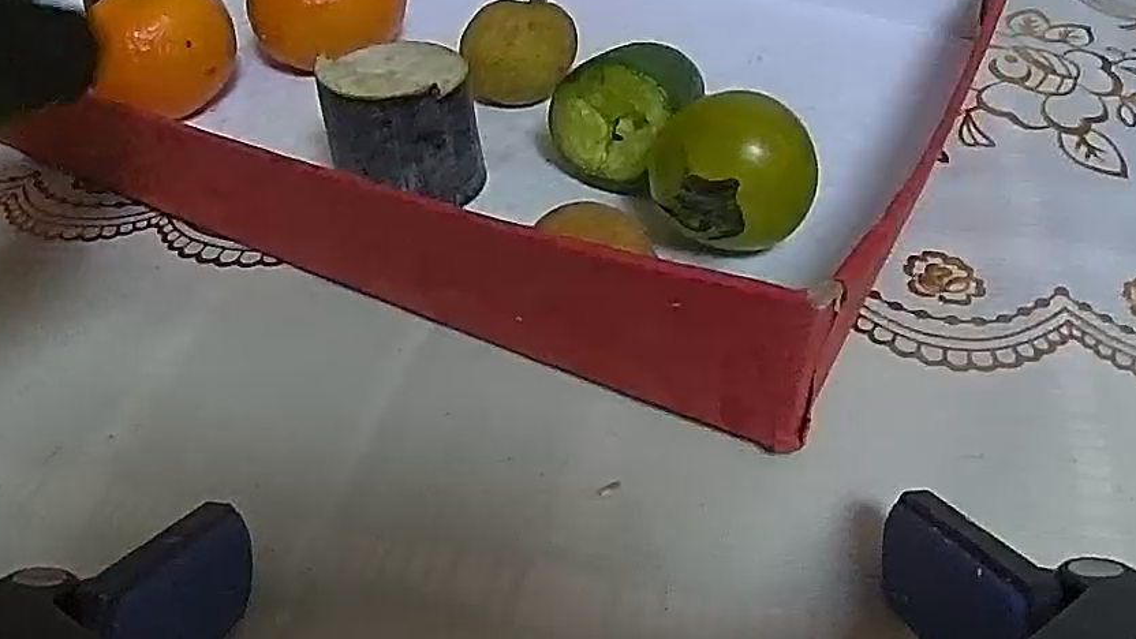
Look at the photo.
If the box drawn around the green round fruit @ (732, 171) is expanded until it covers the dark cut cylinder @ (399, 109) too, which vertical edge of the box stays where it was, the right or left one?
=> right
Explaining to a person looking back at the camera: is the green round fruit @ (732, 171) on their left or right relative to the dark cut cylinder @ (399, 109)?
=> left
